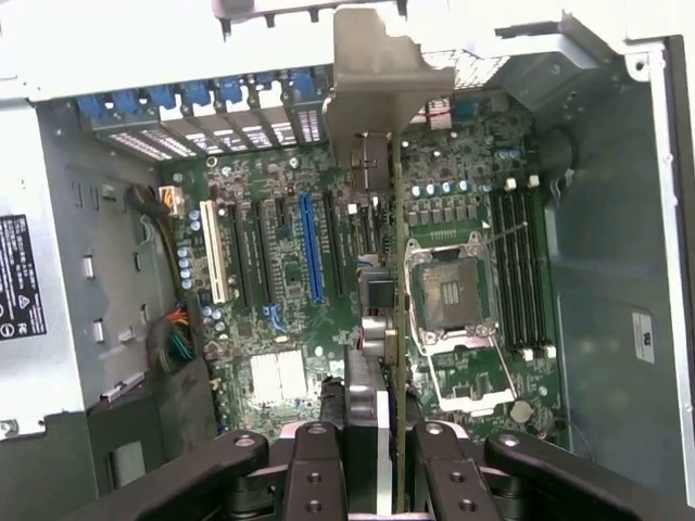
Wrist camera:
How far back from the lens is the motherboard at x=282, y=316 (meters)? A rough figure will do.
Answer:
Approximately 0.37 meters.
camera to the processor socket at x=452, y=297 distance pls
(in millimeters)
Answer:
374 millimeters, roughly.
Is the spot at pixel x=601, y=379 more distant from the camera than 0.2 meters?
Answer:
yes
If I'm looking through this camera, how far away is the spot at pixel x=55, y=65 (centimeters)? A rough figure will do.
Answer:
It's roughly 22 centimeters from the lens.
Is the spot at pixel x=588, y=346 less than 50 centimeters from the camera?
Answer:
yes
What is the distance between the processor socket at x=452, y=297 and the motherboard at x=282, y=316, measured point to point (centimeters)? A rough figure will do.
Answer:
Looks like 15 centimeters.
